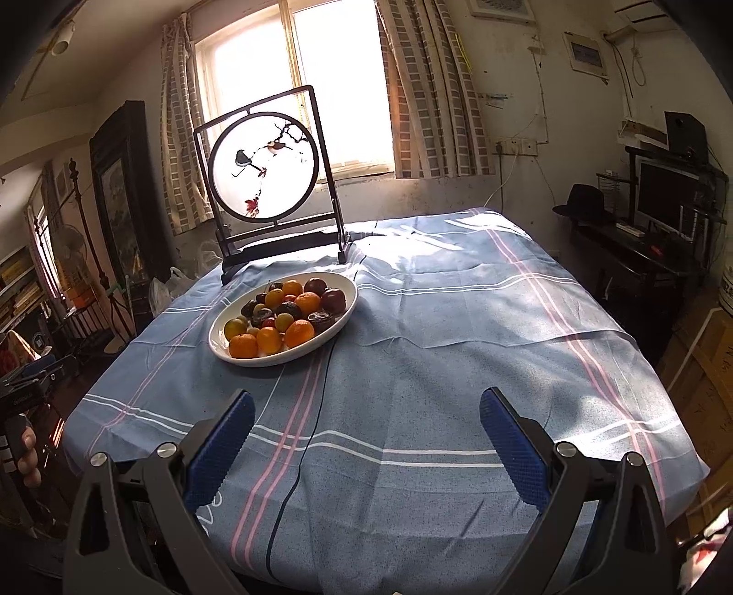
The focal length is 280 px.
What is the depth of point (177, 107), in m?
0.949
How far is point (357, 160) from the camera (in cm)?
125.0
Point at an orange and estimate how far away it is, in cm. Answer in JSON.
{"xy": [301, 331], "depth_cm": 36.4}
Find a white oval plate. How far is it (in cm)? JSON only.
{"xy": [220, 346], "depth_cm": 39.2}
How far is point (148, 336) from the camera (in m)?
0.505
